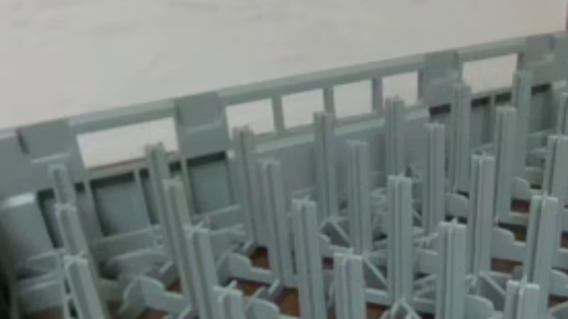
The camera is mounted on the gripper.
Q1. The spot at (237, 173) vs the spot at (188, 17), which is nearer the lens?
A1. the spot at (237, 173)

Q2. Is the spot at (427, 217) farther from the camera than the spot at (441, 239), or is it the other way around?
A2. the spot at (427, 217)

Q3. Is the separation between the spot at (171, 77) and the camera under 76 cm?
A3. yes

Q4. the camera and the spot at (418, 93) more than 20 cm apart?
A4. yes

